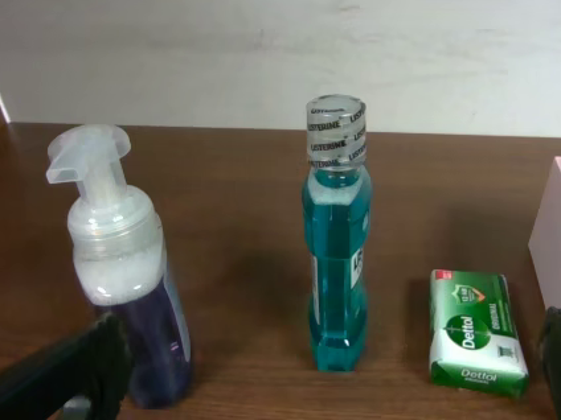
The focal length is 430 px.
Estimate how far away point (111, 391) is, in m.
0.088
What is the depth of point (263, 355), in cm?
29.6
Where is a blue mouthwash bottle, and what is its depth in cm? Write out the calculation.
Pixel: (338, 242)
Edge pixels: (304, 232), (367, 232)
Size in pixels = 367 - 304 = 63 px
Physical size ≈ 3.4 cm
Distance from the camera = focal length * physical size / size in pixels = 430 * 3.4 / 63 = 23.2 cm
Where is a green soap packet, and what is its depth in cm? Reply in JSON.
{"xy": [476, 332], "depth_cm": 27.9}
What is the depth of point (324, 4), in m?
0.547
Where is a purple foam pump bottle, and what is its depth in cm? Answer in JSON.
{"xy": [123, 275], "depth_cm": 21.3}
